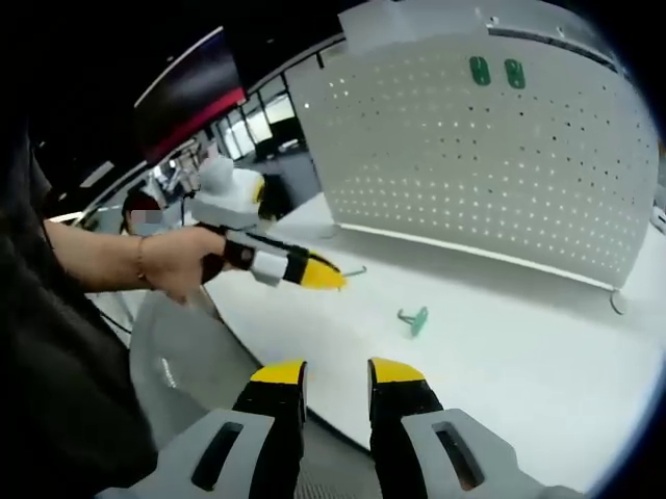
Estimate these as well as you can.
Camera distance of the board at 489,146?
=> approximately 22.9cm
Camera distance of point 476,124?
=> approximately 22.2cm
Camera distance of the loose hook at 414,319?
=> approximately 28.8cm
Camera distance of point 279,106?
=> approximately 391.7cm
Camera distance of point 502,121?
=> approximately 19.1cm
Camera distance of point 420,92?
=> approximately 23.9cm
